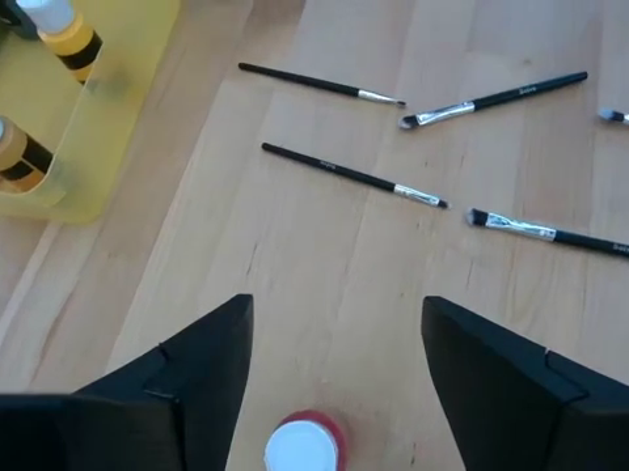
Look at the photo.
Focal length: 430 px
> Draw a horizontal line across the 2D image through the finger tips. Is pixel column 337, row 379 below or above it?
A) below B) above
A) below
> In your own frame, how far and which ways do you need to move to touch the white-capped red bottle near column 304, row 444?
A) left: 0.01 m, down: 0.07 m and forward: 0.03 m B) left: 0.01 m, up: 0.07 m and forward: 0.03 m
A) left: 0.01 m, down: 0.07 m and forward: 0.03 m
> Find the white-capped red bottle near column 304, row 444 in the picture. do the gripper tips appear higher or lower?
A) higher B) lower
A) higher
